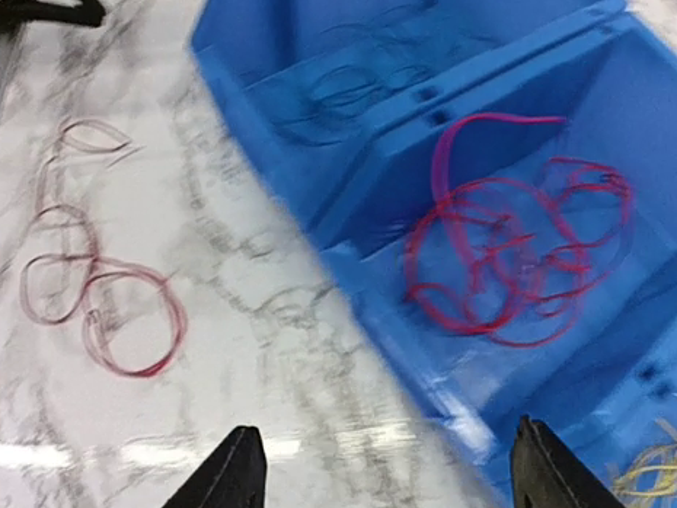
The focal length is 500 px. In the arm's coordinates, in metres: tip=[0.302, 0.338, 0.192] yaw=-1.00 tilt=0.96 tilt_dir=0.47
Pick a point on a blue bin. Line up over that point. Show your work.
Blue bin: pixel (383, 10)
Spot straight below the gripper: (341, 448)
Error right in the picture ~ 0.021 m
Error up in the picture ~ 0.305 m
Picture right, in the arm's axes = (cos(yaw), sin(yaw)) = (cos(-1.00), sin(-1.00)) = (0.540, -0.841)
Picture up, in the arm's axes = (-sin(yaw), cos(yaw)) = (0.841, 0.540)
Move = error right * picture right + error up * picture up = 0.021 * (0.540, -0.841) + 0.305 * (0.841, 0.540) = (0.268, 0.147) m
Goal = tip + move = (0.302, 0.338) + (0.268, 0.147) = (0.570, 0.485) m
Distance to move = sqrt(0.268**2 + 0.147**2) = 0.306 m
Lined up before the move (within 0.02 m)? 0.306 >= 0.02, so no
